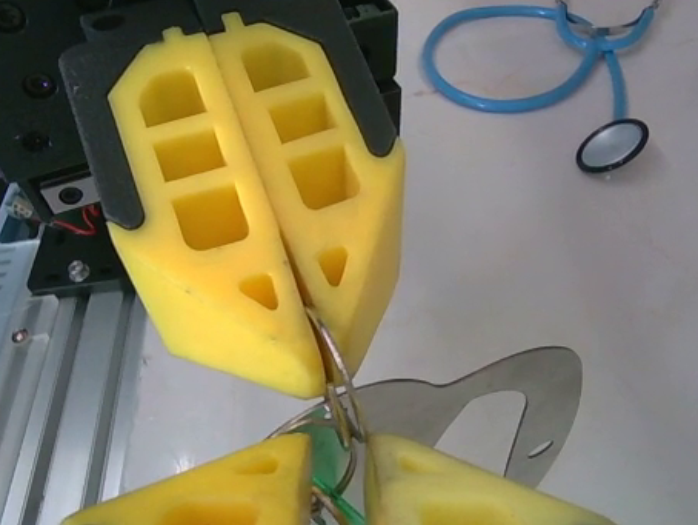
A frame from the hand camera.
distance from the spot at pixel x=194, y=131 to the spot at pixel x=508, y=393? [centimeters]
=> 24.7 cm
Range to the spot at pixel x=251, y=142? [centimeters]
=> 10.0 cm
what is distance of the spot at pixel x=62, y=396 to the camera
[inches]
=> 12.9 in
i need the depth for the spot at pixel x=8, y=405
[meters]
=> 0.325 m
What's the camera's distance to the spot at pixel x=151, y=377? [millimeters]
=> 328 mm
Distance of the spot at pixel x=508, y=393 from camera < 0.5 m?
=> Yes
